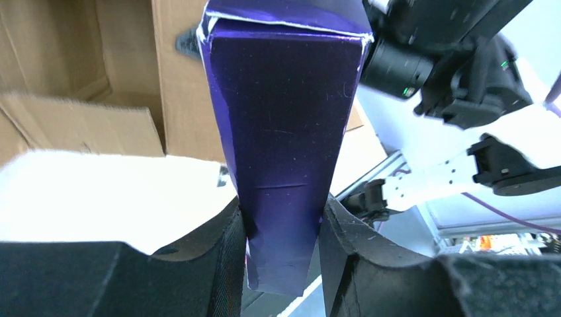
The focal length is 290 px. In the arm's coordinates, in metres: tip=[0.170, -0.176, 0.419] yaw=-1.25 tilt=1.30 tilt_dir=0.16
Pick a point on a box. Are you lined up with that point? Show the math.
Box: pixel (285, 47)
Going straight down, the gripper lands at: (156, 248)
Offset right in the picture: about -0.049 m, after correcting for the viewing angle (in raw pixels, the point is right of the landing spot)
Offset up in the picture: about 0.012 m
Picture right, in the arm's axes = (cos(yaw), sin(yaw)) = (cos(-1.25), sin(-1.25)) = (0.315, -0.949)
Picture up, in the arm's axes = (-sin(yaw), cos(yaw)) = (0.949, 0.315)
Move = offset right * picture right + offset up * picture up = -0.049 * (0.315, -0.949) + 0.012 * (0.949, 0.315) = (-0.004, 0.050) m
Goal = tip + move = (0.170, -0.176) + (-0.004, 0.050) = (0.166, -0.126) m
Length of the move = sqrt((-0.004)^2 + 0.050^2) = 0.050 m
Lined up (within 0.02 m)? 0.050 >= 0.02, so no
